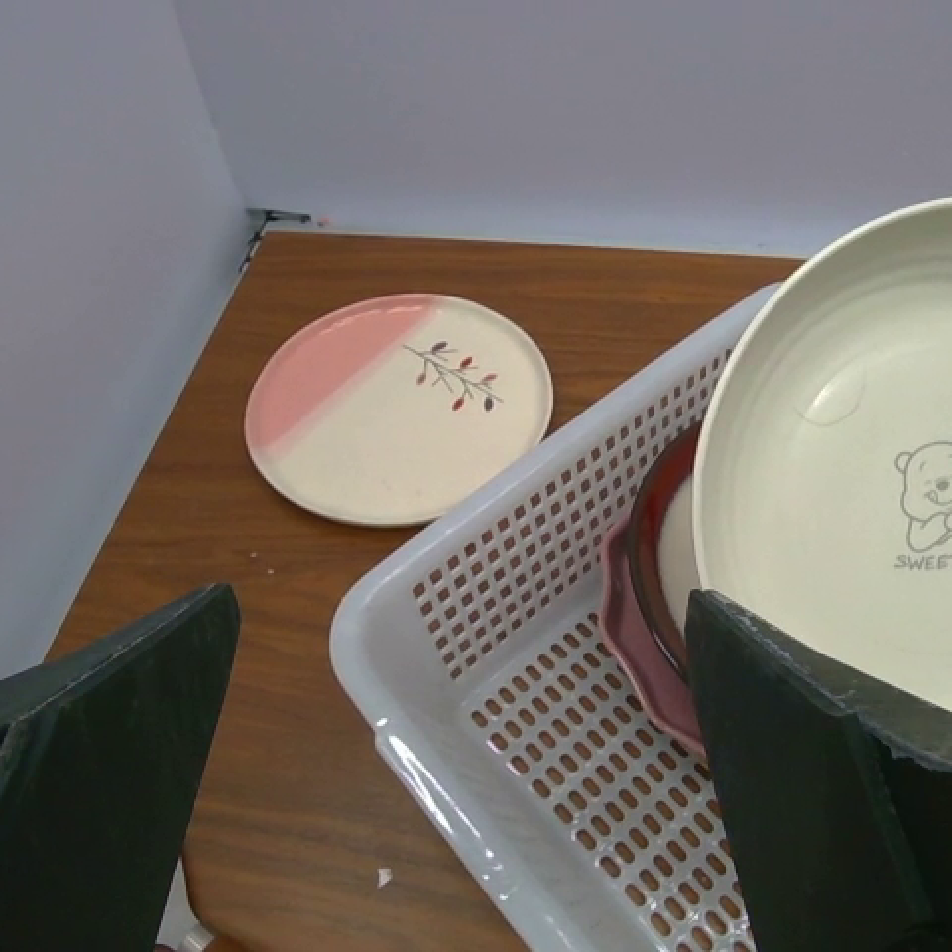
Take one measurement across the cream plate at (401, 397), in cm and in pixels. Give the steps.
Actual span ≈ 20.2 cm
Edges: (280, 491), (506, 321)
Span in pixels = √((506 - 280)² + (491 - 321)²) = 283 px
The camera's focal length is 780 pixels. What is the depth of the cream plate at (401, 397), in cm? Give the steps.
Depth = focal length × actual span / span in pixels = 780 × 20.2 / 283 = 55.7 cm
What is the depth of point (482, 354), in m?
0.549
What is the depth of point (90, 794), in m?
0.095
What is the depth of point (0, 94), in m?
0.421
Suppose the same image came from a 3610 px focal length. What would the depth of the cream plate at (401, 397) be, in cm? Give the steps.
Depth = focal length × actual span / span in pixels = 3610 × 20.2 / 283 = 257.7 cm
